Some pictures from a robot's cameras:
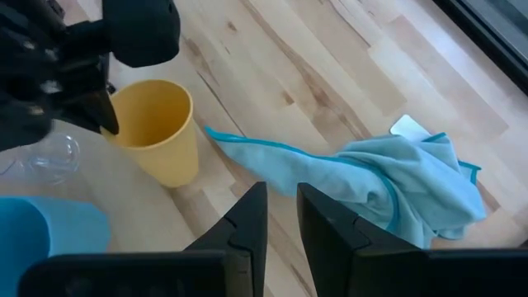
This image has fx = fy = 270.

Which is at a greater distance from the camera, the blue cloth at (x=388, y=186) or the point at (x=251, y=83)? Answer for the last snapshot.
point at (x=251, y=83)

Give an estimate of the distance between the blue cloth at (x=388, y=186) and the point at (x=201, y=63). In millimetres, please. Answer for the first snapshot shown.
309

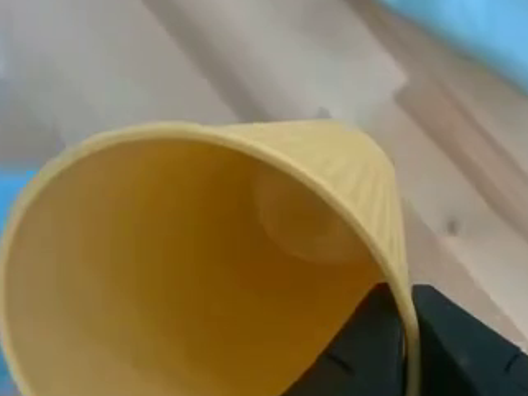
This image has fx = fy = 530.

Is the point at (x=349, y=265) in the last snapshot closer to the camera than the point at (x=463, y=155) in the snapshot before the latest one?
Yes.

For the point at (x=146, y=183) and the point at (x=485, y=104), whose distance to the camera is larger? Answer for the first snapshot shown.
point at (x=485, y=104)

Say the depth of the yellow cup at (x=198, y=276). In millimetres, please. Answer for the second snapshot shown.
161

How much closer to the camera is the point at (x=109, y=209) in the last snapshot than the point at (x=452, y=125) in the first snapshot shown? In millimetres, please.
246

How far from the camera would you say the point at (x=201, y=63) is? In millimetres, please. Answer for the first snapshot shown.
404

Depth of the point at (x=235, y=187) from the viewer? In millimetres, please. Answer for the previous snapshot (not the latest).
366

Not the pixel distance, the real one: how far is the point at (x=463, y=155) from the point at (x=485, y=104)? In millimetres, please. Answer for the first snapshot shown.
84

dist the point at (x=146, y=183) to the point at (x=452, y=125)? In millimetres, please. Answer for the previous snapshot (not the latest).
417

